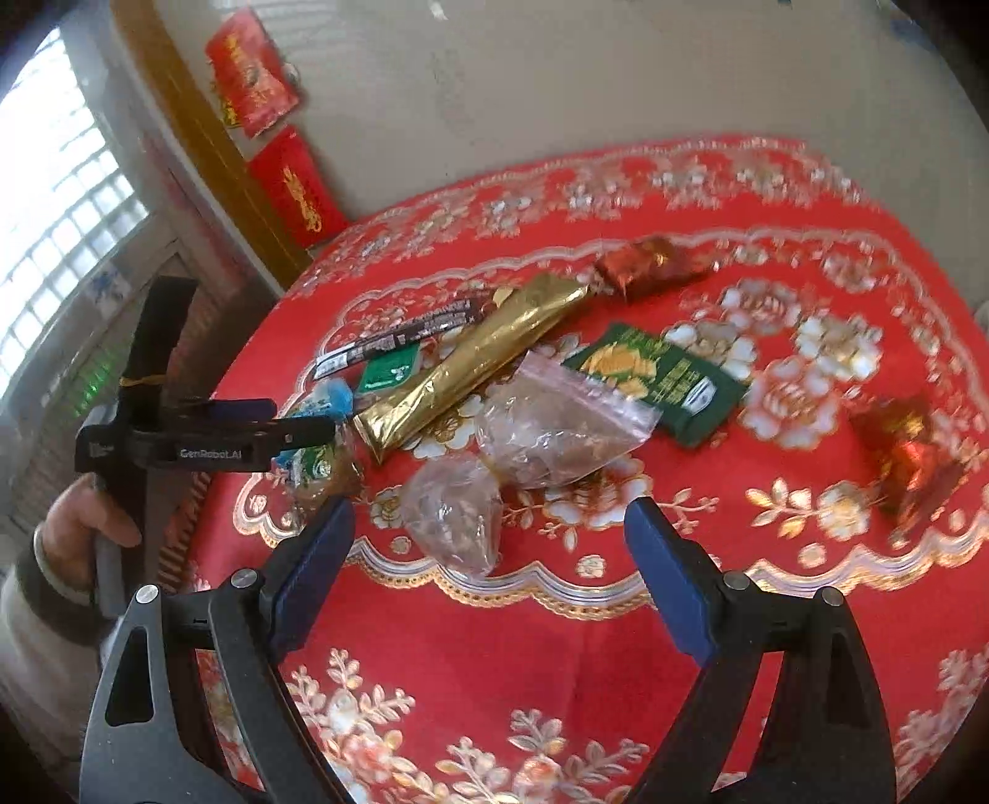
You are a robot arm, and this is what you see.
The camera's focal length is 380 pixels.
[request] Of the gold packet at 547,297 and the red flowered cloth at 541,679, which lies nearer to the camera?
[reply] the red flowered cloth
[request] I'm about to grab the gold packet at 547,297. How wide is it, in centimetres?
[reply] around 2.8 centimeters
[request] So how long's the gold packet at 547,297, in centimetres?
[reply] around 17.1 centimeters
